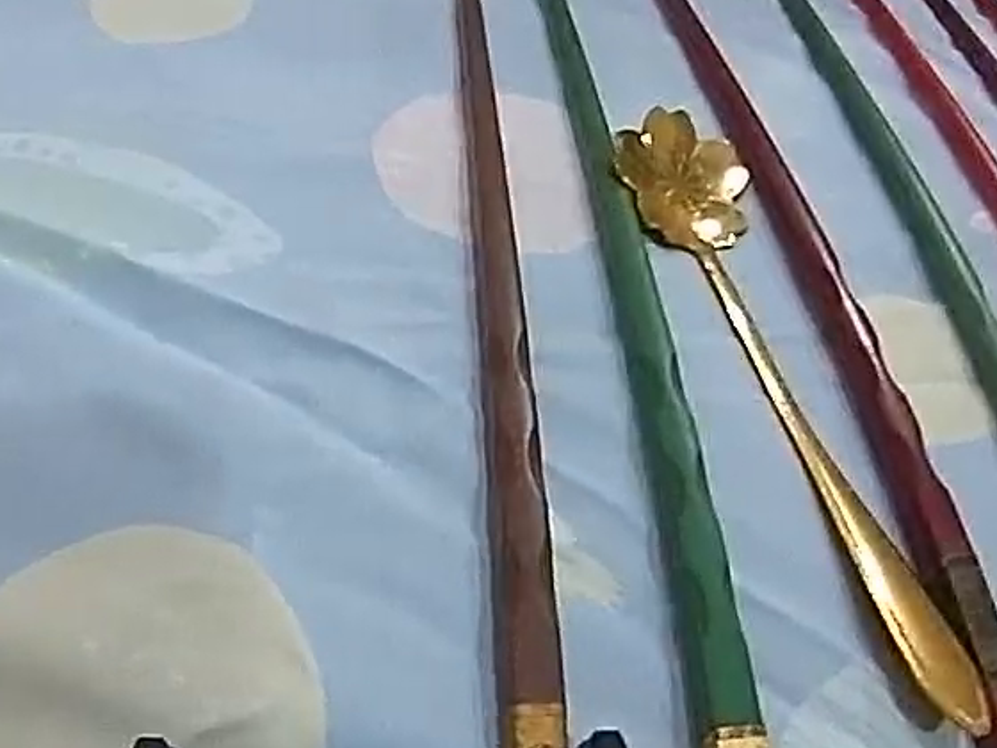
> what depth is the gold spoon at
About 18 cm.
